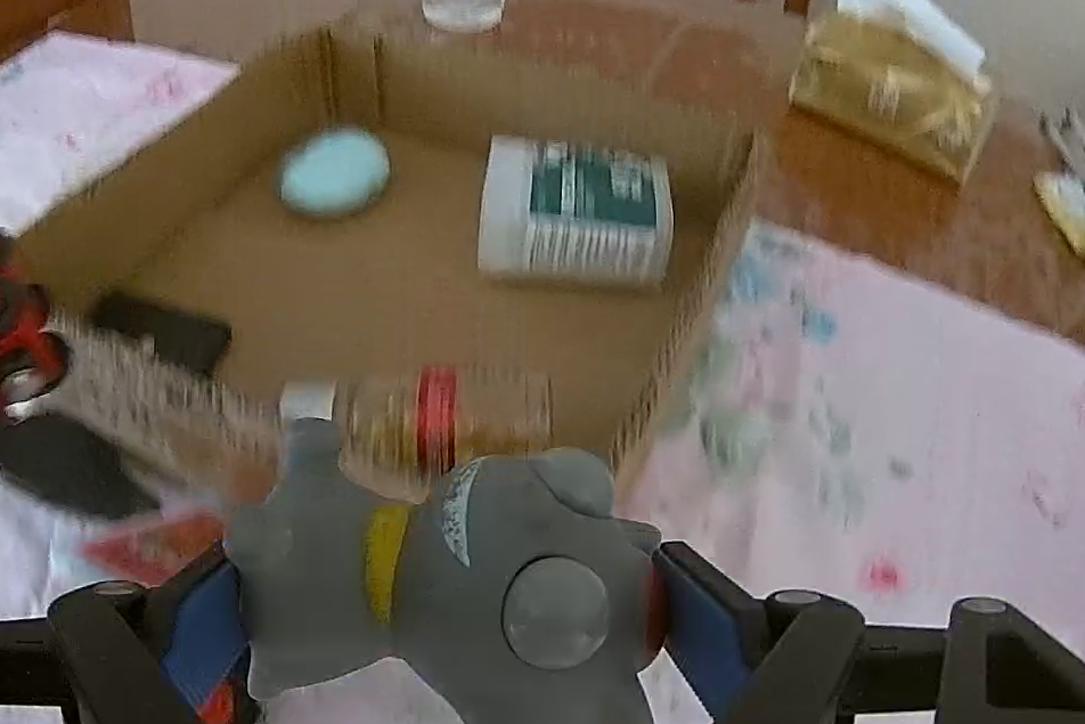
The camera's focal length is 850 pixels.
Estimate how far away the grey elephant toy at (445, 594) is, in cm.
12.1
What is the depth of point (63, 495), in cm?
30.9
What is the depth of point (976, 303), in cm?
39.8
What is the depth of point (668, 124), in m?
0.389
